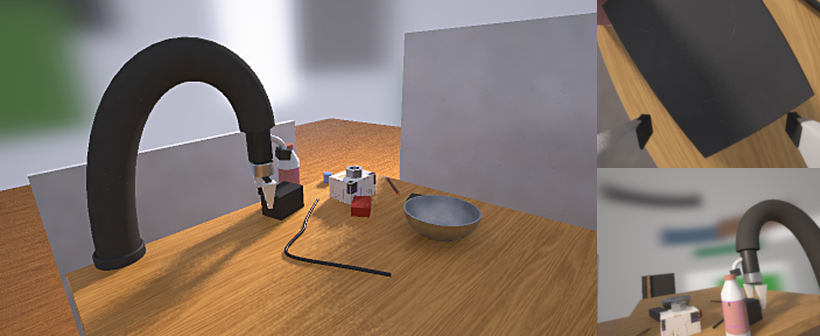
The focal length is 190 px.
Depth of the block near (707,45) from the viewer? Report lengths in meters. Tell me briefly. 0.070 m.
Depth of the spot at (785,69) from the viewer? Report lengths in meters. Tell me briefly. 0.070 m.
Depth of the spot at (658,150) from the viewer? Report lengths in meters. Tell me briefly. 0.153 m.
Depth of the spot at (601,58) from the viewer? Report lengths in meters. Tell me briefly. 0.534 m.
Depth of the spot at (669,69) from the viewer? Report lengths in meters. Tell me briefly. 0.074 m.
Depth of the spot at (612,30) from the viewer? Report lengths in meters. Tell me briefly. 0.130 m.
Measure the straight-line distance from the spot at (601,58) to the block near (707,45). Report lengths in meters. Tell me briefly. Around 0.581 m, point to point.
